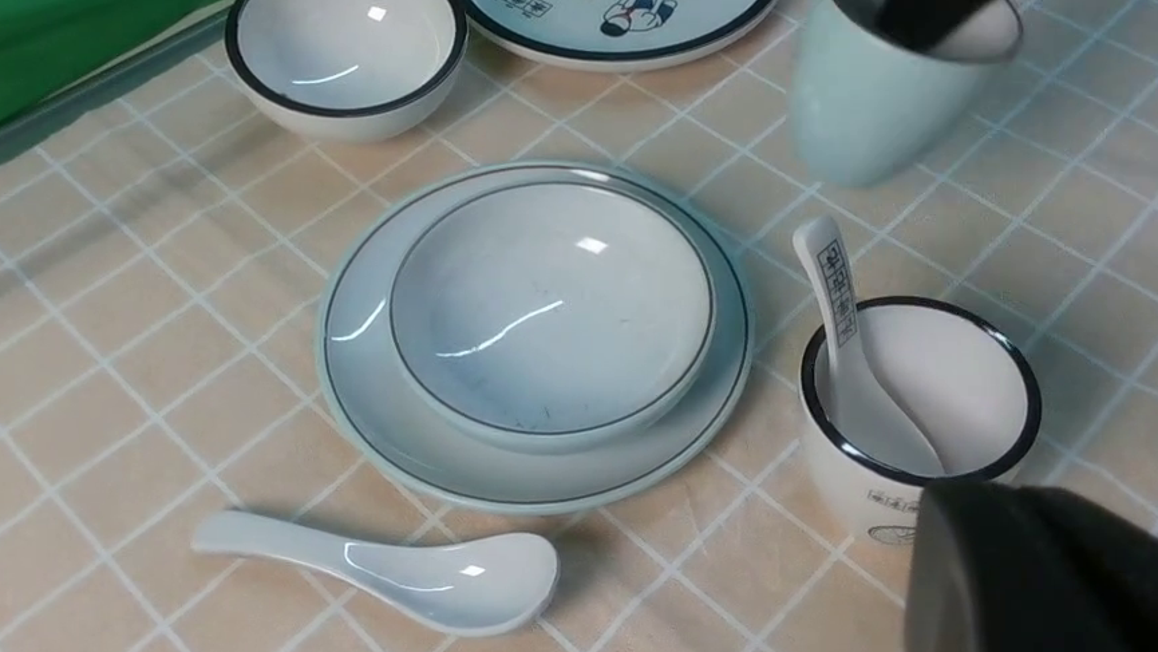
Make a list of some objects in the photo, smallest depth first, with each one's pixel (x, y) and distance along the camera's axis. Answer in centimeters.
1. white ceramic spoon: [497, 584]; 43.5 cm
2. white ceramic spoon: [866, 414]; 43.5 cm
3. light blue plate: [406, 438]; 47.1 cm

